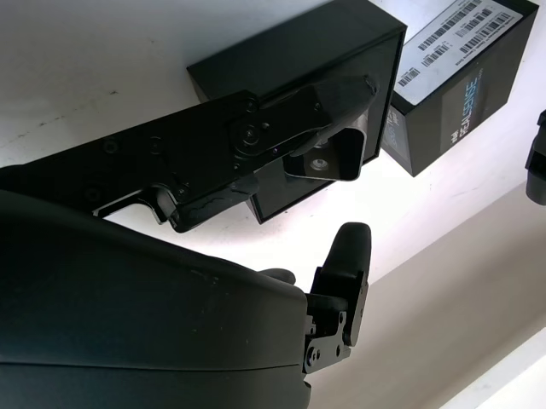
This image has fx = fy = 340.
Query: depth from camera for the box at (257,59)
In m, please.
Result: 0.136 m
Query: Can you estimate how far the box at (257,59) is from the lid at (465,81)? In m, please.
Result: 0.135 m
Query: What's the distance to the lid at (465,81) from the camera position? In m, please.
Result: 0.198 m
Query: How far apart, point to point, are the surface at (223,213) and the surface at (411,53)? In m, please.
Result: 0.156 m
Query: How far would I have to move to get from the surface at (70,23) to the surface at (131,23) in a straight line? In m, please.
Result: 0.019 m
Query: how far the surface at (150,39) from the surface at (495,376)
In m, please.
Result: 0.848 m
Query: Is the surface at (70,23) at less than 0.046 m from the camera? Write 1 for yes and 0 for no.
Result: 0
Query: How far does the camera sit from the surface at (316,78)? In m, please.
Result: 0.130 m
